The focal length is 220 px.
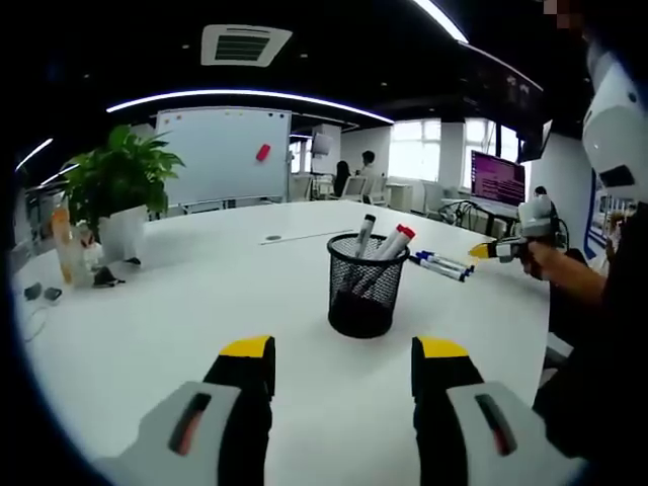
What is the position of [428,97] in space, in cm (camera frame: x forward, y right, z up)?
(315.6, 179.1, 288.7)

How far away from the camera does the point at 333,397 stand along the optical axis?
0.157m

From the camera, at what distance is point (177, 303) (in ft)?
0.846

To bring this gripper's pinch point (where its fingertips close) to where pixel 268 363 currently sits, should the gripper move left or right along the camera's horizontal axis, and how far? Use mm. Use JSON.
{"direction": "left", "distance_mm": 32}

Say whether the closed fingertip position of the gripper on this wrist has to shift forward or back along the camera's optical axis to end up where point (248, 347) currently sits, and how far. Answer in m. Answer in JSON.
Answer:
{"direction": "back", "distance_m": 0.032}

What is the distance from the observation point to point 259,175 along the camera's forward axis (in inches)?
50.64

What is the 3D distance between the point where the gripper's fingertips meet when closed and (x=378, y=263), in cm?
9.3

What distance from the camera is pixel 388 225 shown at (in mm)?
763

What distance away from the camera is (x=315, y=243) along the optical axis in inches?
21.53

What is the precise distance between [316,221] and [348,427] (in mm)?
685

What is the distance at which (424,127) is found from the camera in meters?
4.113

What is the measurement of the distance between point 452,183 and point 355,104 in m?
2.765

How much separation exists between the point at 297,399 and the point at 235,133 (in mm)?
1405

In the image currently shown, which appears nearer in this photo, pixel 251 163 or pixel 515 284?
pixel 515 284

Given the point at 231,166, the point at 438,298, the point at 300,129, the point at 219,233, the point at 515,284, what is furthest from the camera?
the point at 300,129

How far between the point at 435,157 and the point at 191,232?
15.675ft

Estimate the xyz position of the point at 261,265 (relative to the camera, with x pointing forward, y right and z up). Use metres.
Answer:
(0.407, -0.150, -0.040)

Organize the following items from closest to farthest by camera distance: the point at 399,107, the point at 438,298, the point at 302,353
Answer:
the point at 302,353, the point at 438,298, the point at 399,107

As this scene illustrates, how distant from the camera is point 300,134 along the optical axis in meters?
4.919

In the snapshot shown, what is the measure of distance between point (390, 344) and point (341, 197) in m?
3.244

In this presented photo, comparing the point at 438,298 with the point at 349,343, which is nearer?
the point at 349,343

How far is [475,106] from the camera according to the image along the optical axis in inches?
25.29

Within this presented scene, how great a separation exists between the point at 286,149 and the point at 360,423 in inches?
58.80

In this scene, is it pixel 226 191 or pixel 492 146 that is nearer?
pixel 226 191

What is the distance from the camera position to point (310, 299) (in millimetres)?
311

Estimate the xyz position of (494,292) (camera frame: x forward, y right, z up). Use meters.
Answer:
(0.323, 0.303, -0.090)

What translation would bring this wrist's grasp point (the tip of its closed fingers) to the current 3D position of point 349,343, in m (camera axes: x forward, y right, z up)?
(0.103, 0.017, -0.062)
